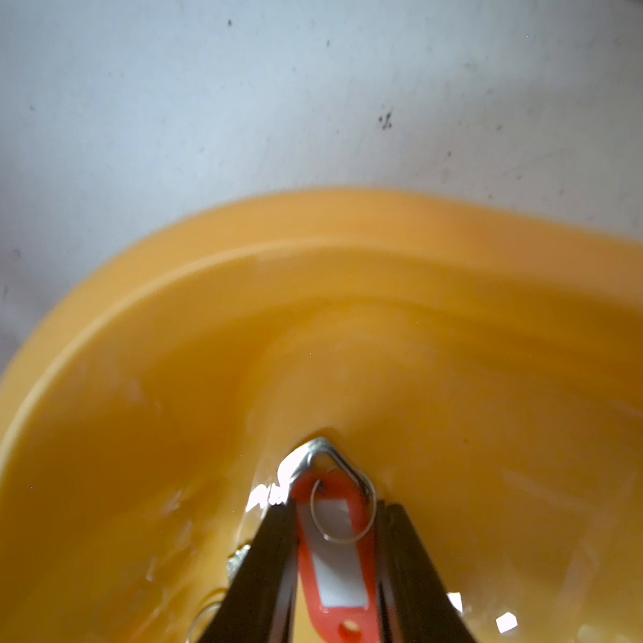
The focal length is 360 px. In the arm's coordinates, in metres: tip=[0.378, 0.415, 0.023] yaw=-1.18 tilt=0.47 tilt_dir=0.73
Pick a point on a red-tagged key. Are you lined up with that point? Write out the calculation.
Red-tagged key: at (337, 568)
Going straight down, the gripper lands at: (345, 526)
Offset right in the image ≈ -0.001 m
Offset up in the image ≈ -0.006 m
Image right, in the arm's axes = (cos(yaw), sin(yaw)) = (cos(-1.18), sin(-1.18)) = (0.381, -0.925)
Image up, in the arm's axes = (-sin(yaw), cos(yaw)) = (0.925, 0.381)
Move = offset right * image right + offset up * image up = -0.001 * (0.381, -0.925) + (-0.006) * (0.925, 0.381) = (-0.006, -0.001) m
New position = tip + move = (0.378, 0.415) + (-0.006, -0.001) = (0.372, 0.414) m
Distance to move = sqrt((-0.006)^2 + (-0.001)^2) = 0.006 m
Lined up (within 0.02 m)? 0.006 < 0.02, so yes
